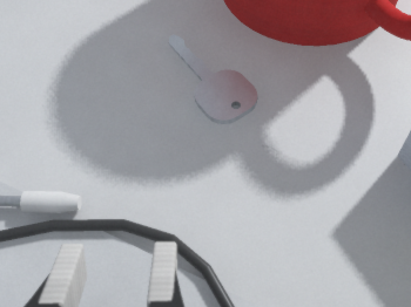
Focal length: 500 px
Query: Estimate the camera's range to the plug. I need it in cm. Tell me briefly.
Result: 18.3 cm.
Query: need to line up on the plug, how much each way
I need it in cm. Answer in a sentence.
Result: 3.5 cm to the left and 0.4 cm up should do it.
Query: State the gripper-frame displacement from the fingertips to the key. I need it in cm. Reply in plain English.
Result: Estimate: 3.3 cm to the right, 3.2 cm up and 7.3 cm forward.
